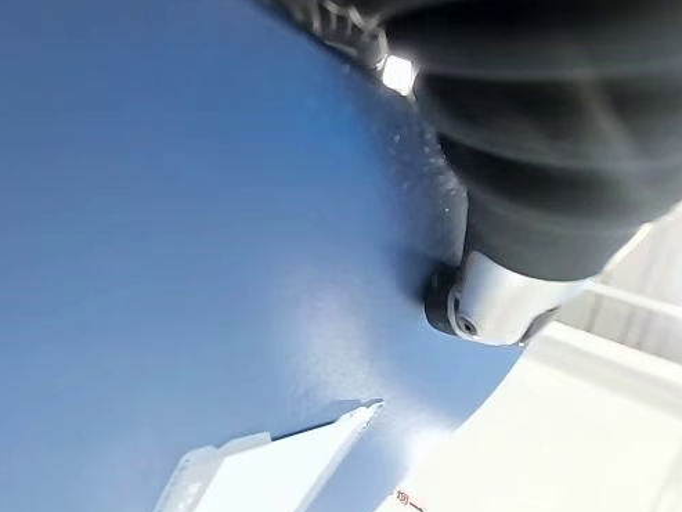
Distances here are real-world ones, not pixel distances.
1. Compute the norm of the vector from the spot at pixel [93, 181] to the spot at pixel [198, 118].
1.9 cm
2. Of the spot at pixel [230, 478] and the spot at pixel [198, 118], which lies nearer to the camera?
The spot at pixel [198, 118]
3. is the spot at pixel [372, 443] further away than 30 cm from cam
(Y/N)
N
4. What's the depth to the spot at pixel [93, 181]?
6.5 cm
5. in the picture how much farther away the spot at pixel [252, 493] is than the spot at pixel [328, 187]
5.1 cm
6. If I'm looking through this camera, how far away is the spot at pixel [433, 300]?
13.8 cm
